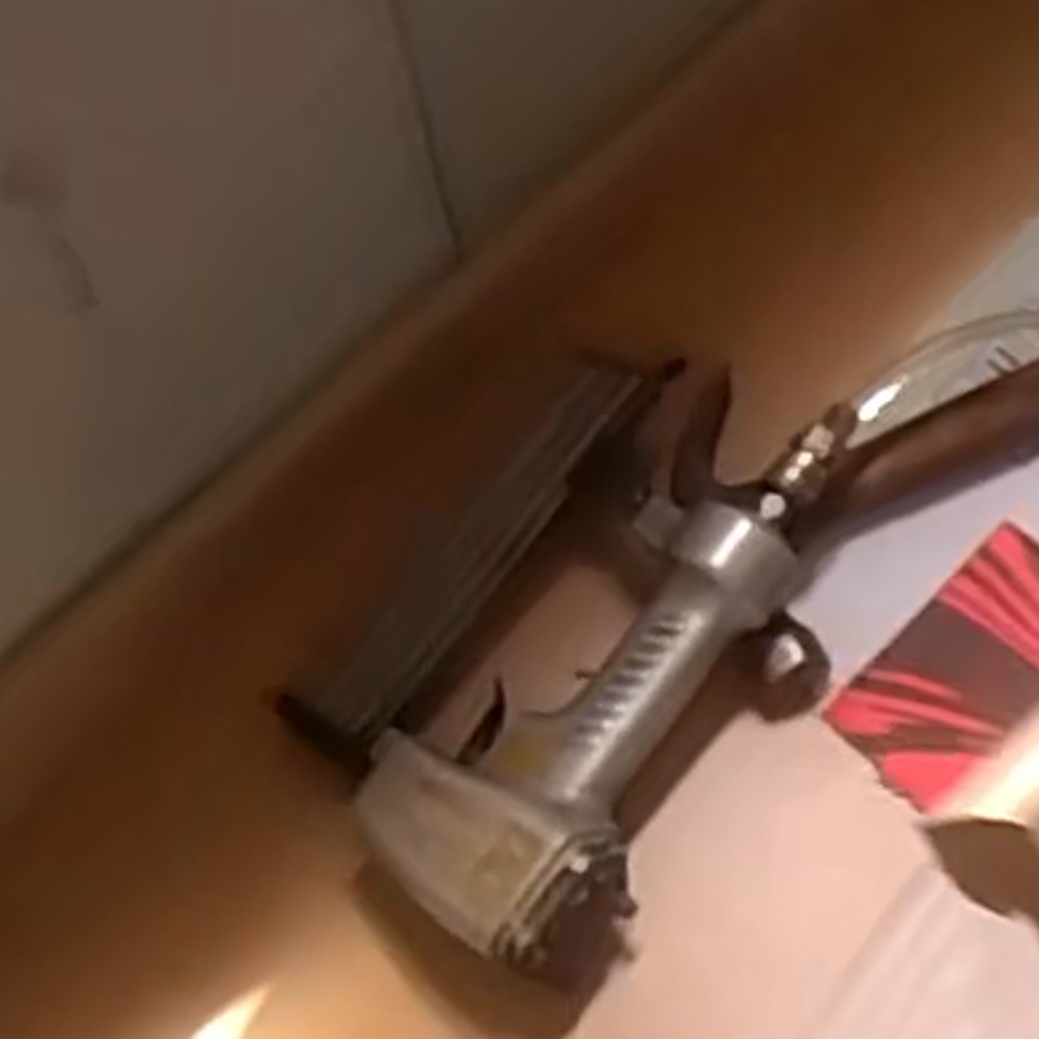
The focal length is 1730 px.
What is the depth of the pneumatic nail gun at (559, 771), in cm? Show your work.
Edge pixels: (848, 407), (399, 886)
True size ≈ 27.3 cm
Apparent size = sqrt((848 - 399)^2 + (886 - 407)^2) = 657 px
Distance = focal length * true size / apparent size = 1730 * 27.3 / 657 = 71.9 cm
